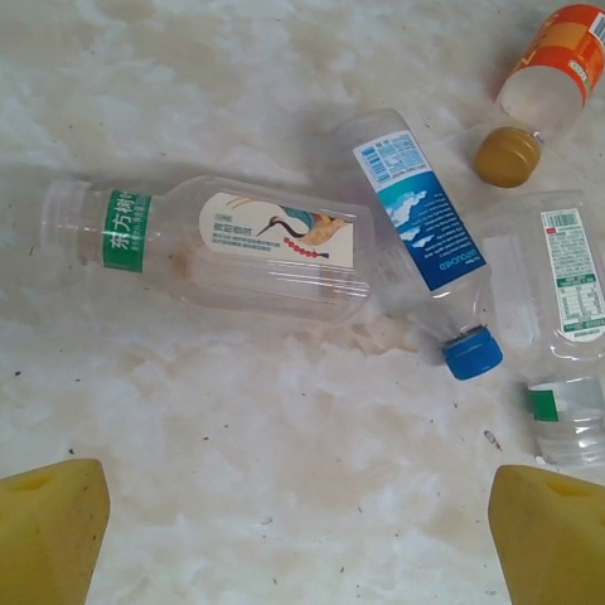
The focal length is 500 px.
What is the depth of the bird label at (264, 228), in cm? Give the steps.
True span ~ 7.7 cm
Edges: (199, 219), (354, 241)
Apparent span = sqrt((354 - 199)**2 + (241 - 219)**2) = 157 px
Distance from the camera = focal length * true span / apparent span = 500 * 7.7 / 157 = 24.5 cm
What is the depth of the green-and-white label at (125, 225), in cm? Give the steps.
True span ~ 3.6 cm
Edges: (120, 268), (130, 193)
Apparent span = sqrt((130 - 120)**2 + (268 - 193)**2) = 76 px
Distance from the camera = focal length * true span / apparent span = 500 * 3.6 / 76 = 23.7 cm
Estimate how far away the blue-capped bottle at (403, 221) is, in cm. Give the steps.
True span ~ 16.0 cm
Edges: (353, 120), (479, 373)
Apparent span = sqrt((479 - 353)**2 + (373 - 120)**2) = 283 px
Distance from the camera = focal length * true span / apparent span = 500 * 16.0 / 283 = 28.3 cm
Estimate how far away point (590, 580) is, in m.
0.06
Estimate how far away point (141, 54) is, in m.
0.32
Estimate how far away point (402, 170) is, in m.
0.27
